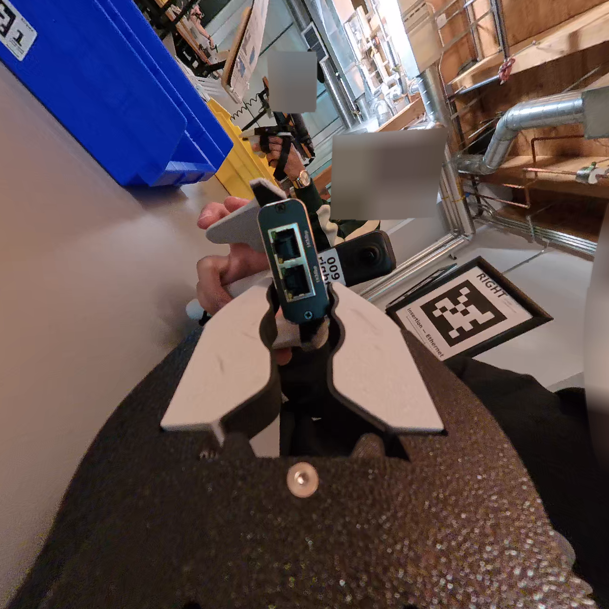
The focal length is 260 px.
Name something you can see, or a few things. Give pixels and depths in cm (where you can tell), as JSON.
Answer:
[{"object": "table", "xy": [82, 263], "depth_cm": 18.5}, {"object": "blue bin", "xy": [125, 108], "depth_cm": 23.6}, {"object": "yellow bin", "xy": [237, 155]}, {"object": "framed marker card", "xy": [468, 306], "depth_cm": 70.8}, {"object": "switch", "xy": [291, 263], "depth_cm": 11.0}]

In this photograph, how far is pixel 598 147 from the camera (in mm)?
2327

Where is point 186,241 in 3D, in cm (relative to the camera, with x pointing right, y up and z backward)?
(-15.3, 8.1, -33.1)

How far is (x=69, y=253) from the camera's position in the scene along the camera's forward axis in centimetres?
18.1

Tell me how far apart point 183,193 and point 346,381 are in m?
0.442

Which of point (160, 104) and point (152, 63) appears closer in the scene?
point (160, 104)

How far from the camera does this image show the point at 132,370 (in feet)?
0.569

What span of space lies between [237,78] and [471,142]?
146.71 inches

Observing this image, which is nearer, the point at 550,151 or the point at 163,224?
the point at 163,224

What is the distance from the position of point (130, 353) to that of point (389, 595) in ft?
0.640

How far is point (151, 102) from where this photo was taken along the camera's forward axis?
0.232 meters

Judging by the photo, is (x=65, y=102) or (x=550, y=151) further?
(x=550, y=151)

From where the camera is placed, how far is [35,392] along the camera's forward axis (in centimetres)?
12.5

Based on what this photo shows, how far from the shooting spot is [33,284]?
150mm

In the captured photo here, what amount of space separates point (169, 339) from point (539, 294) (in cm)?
365.6

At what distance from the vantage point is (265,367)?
7.7 centimetres

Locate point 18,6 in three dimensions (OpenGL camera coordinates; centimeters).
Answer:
(-23.1, 24.0, -20.6)

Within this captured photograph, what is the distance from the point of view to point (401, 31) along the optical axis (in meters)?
2.713
